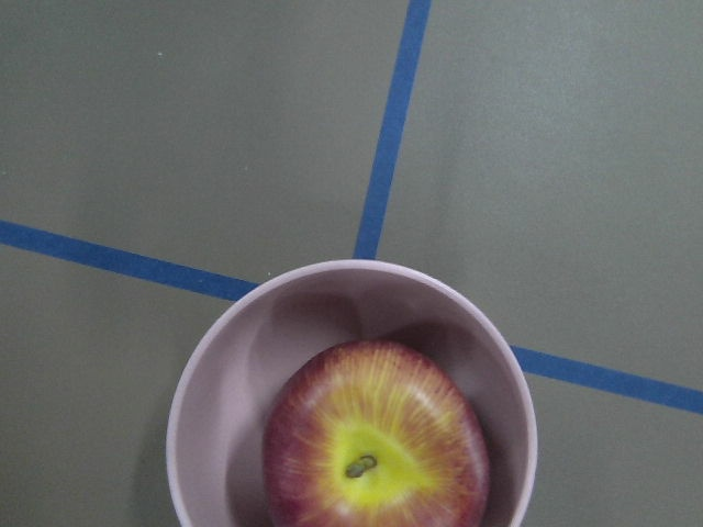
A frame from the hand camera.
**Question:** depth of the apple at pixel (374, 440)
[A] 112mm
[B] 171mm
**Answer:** B

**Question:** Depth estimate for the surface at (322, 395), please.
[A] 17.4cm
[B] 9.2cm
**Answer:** A

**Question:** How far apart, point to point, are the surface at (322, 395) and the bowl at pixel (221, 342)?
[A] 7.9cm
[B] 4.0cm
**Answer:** B

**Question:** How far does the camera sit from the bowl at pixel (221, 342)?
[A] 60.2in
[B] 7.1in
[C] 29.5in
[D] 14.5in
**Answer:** B

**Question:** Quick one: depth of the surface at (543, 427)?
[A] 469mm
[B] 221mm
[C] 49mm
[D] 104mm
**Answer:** B

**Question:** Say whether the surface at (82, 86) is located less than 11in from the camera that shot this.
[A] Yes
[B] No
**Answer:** A

